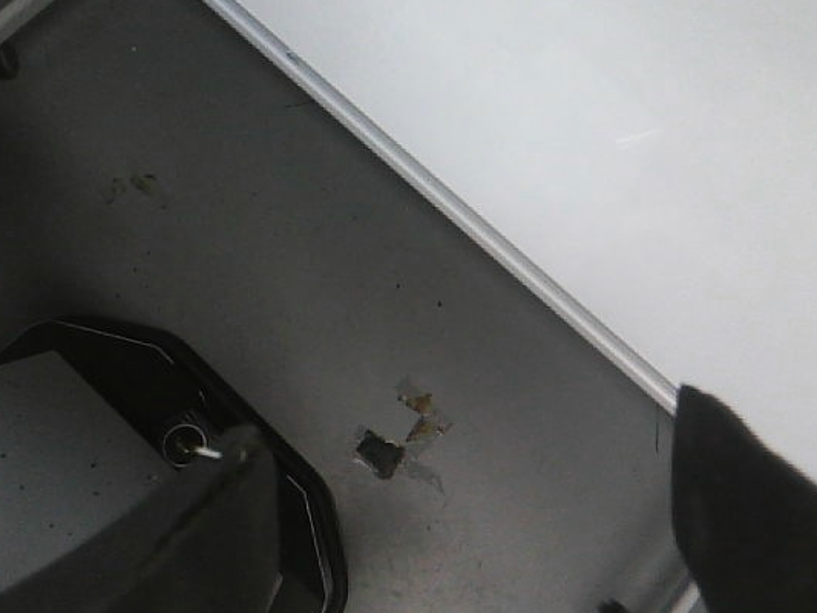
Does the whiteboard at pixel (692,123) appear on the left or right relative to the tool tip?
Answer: Right
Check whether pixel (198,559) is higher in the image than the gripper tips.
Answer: No
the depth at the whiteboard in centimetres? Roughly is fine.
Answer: 35 centimetres
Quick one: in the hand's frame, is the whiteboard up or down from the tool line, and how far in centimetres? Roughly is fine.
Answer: 1 centimetre up
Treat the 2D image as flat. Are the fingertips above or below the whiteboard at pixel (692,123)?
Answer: Below
